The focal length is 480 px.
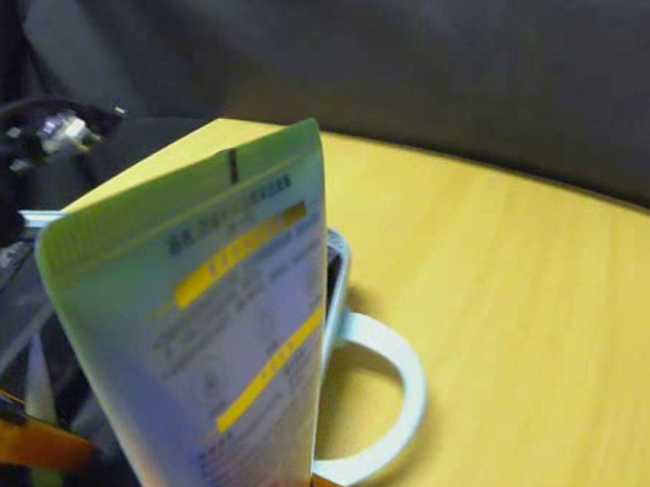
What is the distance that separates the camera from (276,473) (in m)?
0.09

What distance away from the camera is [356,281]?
478 millimetres

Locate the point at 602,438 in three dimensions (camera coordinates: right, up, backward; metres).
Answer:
(0.238, -0.168, -0.301)

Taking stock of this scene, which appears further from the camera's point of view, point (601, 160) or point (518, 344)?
point (601, 160)

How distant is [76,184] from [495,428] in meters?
1.05

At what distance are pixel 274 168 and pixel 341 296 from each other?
11.51 inches

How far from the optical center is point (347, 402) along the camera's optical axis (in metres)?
0.35

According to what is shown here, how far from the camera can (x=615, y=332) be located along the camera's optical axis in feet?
1.30

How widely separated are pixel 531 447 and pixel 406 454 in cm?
10.1

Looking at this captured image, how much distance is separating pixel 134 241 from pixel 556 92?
2.089ft

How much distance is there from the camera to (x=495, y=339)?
40.2 centimetres

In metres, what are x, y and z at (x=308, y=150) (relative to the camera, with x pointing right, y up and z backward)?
(-0.002, 0.018, -0.077)

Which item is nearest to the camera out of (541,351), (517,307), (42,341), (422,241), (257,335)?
(257,335)

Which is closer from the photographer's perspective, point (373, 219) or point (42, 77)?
point (373, 219)

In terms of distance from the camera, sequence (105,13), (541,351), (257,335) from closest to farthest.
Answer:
1. (257,335)
2. (541,351)
3. (105,13)

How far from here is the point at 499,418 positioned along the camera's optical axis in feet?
1.09

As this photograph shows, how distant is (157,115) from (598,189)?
81.5 centimetres

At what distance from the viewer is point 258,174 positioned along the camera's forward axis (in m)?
0.07

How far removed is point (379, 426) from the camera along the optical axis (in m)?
0.33

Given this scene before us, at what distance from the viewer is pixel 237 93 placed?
770 millimetres

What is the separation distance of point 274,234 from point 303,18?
0.67 meters

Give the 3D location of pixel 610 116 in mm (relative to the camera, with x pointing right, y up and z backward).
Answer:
(391, 199, -520)

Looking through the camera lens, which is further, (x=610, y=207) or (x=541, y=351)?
(x=610, y=207)
